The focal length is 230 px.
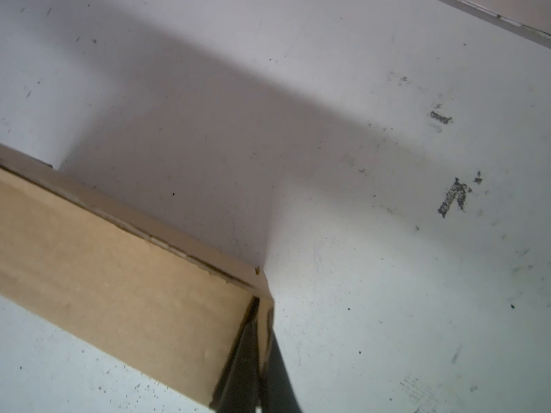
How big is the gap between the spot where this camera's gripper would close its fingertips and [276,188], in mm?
199

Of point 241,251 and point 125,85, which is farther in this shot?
point 125,85

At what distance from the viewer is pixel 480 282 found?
277 millimetres

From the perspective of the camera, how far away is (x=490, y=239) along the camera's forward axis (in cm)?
28.3

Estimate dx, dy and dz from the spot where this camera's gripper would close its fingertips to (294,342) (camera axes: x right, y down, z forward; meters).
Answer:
(0.027, 0.091, 0.165)

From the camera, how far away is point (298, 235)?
0.28 m

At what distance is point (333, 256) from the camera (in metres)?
0.27

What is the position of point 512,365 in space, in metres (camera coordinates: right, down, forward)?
(0.249, 0.157, 0.267)

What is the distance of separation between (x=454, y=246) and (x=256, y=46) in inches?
13.05

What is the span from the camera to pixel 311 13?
313mm

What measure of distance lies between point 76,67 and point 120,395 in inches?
15.20

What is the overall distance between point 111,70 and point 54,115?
9.3 cm

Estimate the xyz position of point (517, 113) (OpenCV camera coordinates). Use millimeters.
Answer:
(292, -105, 304)

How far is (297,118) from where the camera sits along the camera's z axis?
0.964 feet

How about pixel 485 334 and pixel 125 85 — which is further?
pixel 125 85

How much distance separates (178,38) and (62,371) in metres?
0.41

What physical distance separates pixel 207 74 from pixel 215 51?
0.104 ft

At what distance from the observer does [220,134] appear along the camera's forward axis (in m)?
0.29

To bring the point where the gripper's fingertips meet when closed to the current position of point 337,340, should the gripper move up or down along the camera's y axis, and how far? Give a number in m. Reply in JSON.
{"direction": "down", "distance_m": 0.088}

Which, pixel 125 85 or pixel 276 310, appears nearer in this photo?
pixel 276 310

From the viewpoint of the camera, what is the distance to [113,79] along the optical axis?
0.29m

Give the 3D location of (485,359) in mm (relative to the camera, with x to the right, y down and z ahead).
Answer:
(222, 152, 267)

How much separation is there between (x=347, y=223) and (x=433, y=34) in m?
0.26

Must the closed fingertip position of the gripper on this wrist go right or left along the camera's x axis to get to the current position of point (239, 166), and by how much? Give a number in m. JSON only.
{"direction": "left", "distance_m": 0.038}

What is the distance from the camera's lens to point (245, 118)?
0.29 metres
